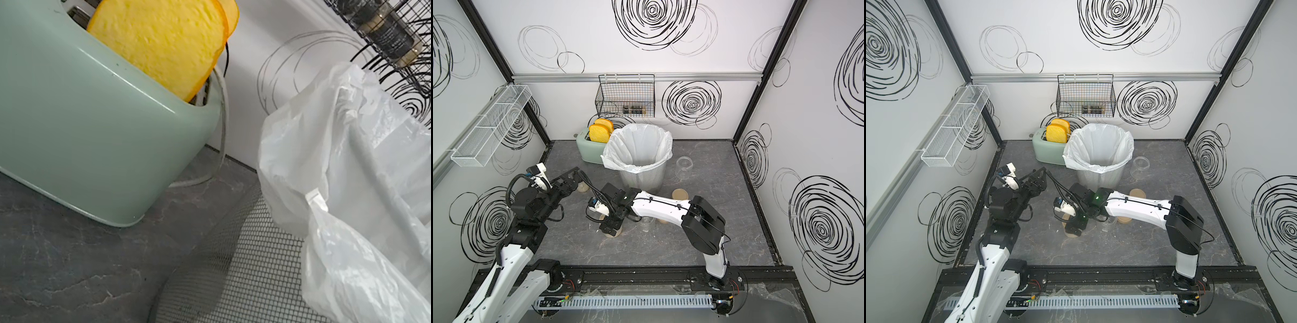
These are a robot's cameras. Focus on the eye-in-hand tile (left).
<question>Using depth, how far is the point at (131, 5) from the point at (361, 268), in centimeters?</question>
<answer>It's about 26.7 centimeters.</answer>
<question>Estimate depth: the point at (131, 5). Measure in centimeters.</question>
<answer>It's 35.4 centimeters away.</answer>
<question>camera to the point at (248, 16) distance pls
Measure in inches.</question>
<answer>It's roughly 22.6 inches from the lens.</answer>
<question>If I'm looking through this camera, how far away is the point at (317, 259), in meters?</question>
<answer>0.224 meters, roughly.</answer>
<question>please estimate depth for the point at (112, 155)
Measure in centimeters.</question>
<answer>Approximately 39.1 centimeters.</answer>
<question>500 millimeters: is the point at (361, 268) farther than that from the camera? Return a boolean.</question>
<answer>false</answer>
